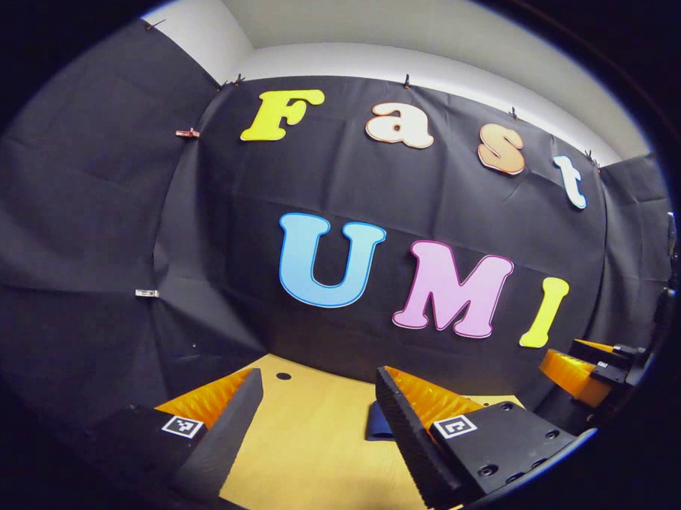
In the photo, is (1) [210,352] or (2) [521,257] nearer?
(2) [521,257]

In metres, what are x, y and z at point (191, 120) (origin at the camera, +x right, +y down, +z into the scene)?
(-0.655, -0.713, 0.761)

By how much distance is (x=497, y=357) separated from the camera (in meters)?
0.651

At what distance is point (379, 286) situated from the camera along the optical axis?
0.728 meters

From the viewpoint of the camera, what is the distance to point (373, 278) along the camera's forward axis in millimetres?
733

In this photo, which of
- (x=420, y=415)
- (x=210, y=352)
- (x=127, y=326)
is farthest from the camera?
(x=210, y=352)

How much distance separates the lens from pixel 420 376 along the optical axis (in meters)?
0.727

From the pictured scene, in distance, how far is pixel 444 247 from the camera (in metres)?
0.701

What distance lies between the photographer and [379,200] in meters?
0.749

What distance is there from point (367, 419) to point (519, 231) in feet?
2.854

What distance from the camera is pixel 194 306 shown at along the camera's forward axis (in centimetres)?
78.0

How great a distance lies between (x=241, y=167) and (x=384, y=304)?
782 millimetres

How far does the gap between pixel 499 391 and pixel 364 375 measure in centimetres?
60.1

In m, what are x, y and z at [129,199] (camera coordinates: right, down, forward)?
(-0.729, -0.233, 0.570)

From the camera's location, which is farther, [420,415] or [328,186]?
[328,186]

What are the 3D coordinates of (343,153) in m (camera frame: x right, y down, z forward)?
(0.017, -0.411, 0.780)

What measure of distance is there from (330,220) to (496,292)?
2.034ft

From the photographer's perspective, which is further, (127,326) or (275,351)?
(275,351)

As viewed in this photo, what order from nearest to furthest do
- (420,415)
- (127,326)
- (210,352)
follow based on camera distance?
(420,415), (127,326), (210,352)

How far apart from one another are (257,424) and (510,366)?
89.7 centimetres

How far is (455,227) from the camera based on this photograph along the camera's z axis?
0.704 m

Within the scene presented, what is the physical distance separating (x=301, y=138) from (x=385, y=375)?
92.1 cm

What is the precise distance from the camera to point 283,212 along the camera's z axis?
79.0 cm
